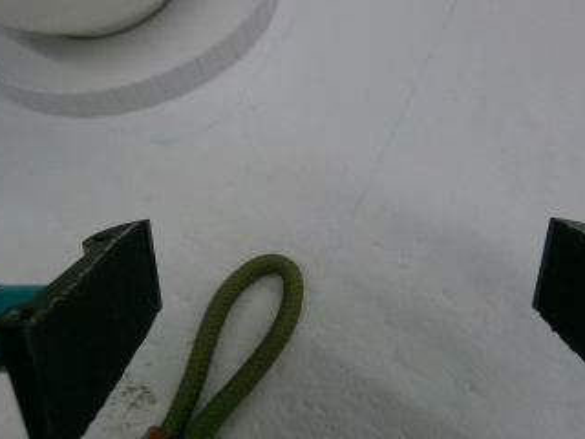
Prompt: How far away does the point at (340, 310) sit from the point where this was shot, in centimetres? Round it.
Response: The camera is 14 cm from the point at (340, 310).

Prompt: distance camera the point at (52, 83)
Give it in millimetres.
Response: Depth: 187 mm.

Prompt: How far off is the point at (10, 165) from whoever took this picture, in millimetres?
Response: 182 mm.

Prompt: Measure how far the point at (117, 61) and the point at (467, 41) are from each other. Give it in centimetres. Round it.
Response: I get 17 cm.

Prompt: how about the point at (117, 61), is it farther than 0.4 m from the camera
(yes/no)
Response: No.

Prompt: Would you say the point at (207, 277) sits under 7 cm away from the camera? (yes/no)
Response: No.

